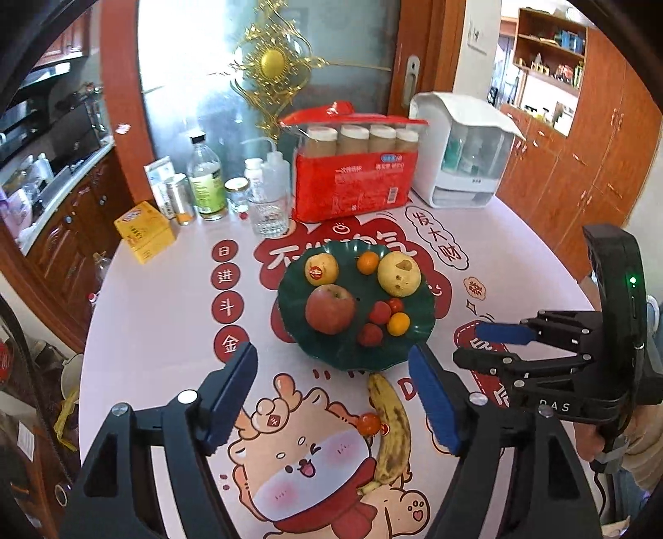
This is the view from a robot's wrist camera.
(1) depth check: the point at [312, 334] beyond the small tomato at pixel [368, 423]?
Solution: Yes
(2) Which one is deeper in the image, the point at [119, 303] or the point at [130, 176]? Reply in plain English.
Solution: the point at [130, 176]
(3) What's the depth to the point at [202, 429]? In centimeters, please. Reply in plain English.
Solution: Depth: 6.1 cm.
